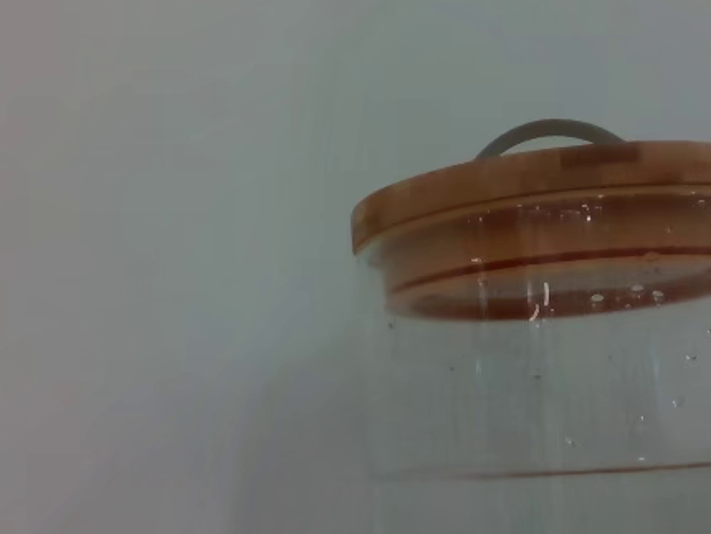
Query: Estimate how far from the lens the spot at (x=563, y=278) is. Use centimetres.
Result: 29.3 centimetres.
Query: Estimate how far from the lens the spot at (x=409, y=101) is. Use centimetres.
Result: 48.2 centimetres.
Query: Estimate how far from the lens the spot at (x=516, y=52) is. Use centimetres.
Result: 49.6 centimetres.
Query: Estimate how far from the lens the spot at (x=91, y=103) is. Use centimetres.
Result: 45.9 centimetres.
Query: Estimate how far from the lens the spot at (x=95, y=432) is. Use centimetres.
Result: 43.2 centimetres.
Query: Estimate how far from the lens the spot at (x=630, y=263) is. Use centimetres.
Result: 28.8 centimetres.
